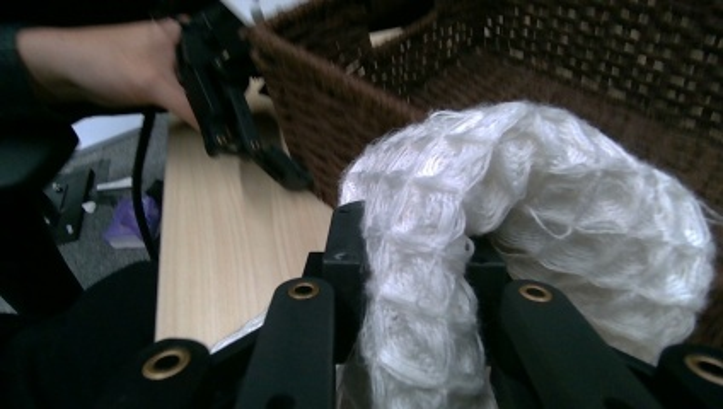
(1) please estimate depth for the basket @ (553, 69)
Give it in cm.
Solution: 35.4 cm
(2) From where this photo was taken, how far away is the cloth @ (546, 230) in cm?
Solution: 8.9 cm
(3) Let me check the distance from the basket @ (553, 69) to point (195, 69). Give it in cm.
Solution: 31.8 cm
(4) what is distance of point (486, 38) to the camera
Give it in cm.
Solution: 38.4 cm
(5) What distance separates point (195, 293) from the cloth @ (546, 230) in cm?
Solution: 20.9 cm
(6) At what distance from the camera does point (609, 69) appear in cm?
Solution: 32.0 cm
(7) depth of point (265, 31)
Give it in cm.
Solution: 19.7 cm
